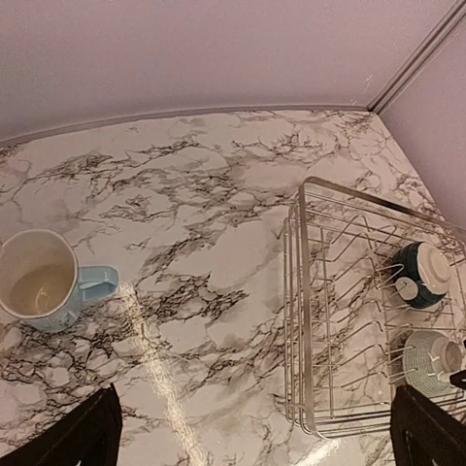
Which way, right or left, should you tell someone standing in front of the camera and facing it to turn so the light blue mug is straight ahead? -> right
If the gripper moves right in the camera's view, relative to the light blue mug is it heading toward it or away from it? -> away from it
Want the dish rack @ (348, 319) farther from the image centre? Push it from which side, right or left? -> left
